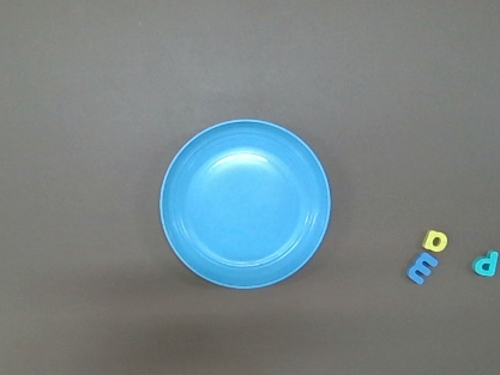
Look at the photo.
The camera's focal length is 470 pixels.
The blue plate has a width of 20 centimeters.
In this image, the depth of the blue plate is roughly 56 centimeters.
